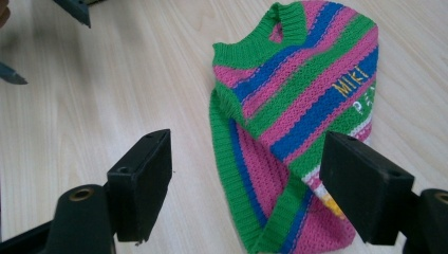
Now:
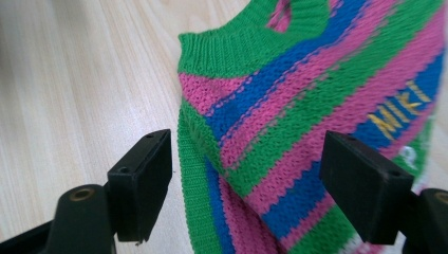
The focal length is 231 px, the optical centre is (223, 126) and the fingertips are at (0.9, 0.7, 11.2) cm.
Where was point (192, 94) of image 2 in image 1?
[223, 76]
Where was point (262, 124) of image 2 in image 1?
[267, 96]
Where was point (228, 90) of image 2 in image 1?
[245, 76]
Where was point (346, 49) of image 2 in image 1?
[317, 50]
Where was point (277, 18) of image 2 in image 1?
[274, 37]
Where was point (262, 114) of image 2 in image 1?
[267, 90]
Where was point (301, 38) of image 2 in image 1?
[289, 44]
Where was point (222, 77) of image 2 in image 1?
[240, 68]
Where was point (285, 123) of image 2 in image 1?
[282, 95]
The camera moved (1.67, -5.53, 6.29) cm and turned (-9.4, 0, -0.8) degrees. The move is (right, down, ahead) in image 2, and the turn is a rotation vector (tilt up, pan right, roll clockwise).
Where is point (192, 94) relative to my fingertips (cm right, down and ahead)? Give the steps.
Match in image 1: (223, 76)
Lens distortion: small
With the camera's turn undone = (223, 76) rotated by (9.4, 0, 0.8) degrees = (224, 34)
Shift in y = 34 - 94 = -60 px
Pixels from centre = 34 - 126 = -92 px
Depth = (focal length * move down - pixels from centre * move ahead) / shift = (231 * (-5.53) - (-92) * 6.29) / (-60) = (-1277.43 - (-578.68)) / (-60) = -698.75 / (-60) = 11.6 cm
Right of the camera = (x - centre x) * depth / focal length = (192 - 223) * 11.6 / 231 = -1.6 cm
Down from the camera = (y - centre y) * depth / focal length = (94 - 126) * 11.6 / 231 = -1.6 cm
Offset = (right, down, depth) - fingertips = (-1.6, -1.6, 11.6) - (0.9, 0.7, 11.2) = (-2.5, -2.3, 0.4) cm
Between the fingers? no
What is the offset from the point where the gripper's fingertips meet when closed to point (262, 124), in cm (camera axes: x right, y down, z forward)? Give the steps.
Match in image 1: (267, 96)
Lens distortion: small
With the camera's turn undone = (267, 96) rotated by (9.4, 0, 0.8) degrees = (269, 57)
Shift in y = 57 - 124 = -67 px
Pixels from centre = 57 - 126 = -69 px
Depth = (focal length * move down - pixels from centre * move ahead) / shift = (231 * (-5.53) - (-69) * 6.29) / (-67) = (-1277.43 - (-434.01)) / (-67) = -843.42 / (-67) = 12.6 cm
Right of the camera = (x - centre x) * depth / focal length = (262 - 223) * 12.6 / 231 = 2.1 cm
Down from the camera = (y - centre y) * depth / focal length = (124 - 126) * 12.6 / 231 = -0.1 cm
Offset = (right, down, depth) - fingertips = (2.1, -0.1, 12.6) - (0.9, 0.7, 11.2) = (1.2, -0.8, 1.4) cm
Between the fingers? no
